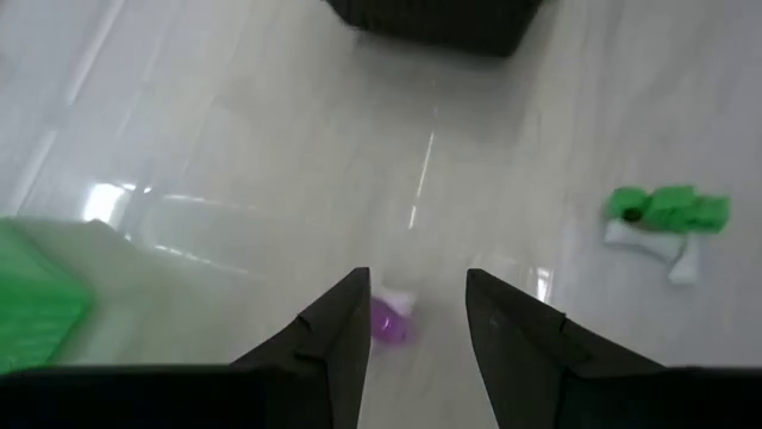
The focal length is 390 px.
(1) Which direction, left or right, would the green-and-white trinket at x=667, y=215 need to go to end up on the other side of the purple trinket at x=387, y=319 as seen by the camera?
Solution: left
(2) If x were measured leftward from the right edge, which of the green-and-white trinket at x=667, y=215 and the image centre would have the higher x, the centre or the object?
Solution: the centre
